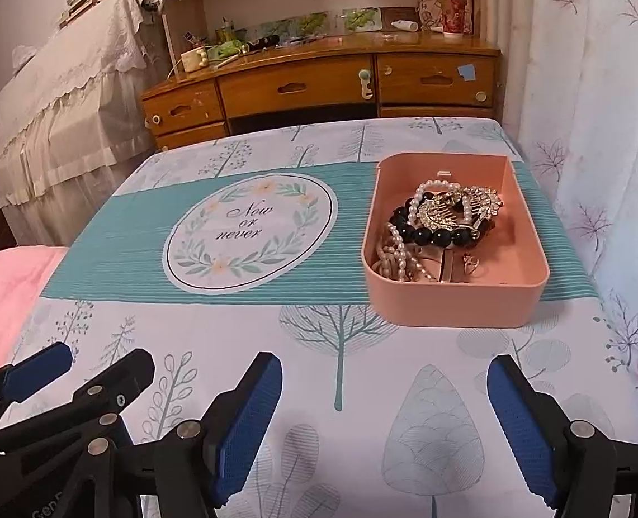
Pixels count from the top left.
[INFO] Euclidean the surface at (307, 403)–the surface at (400, 498) (cm): 8.5
[INFO] the surface at (180, 43) distance from viewpoint (cm): 115.6
[INFO] measured depth of the surface at (307, 403) (cm): 20.9
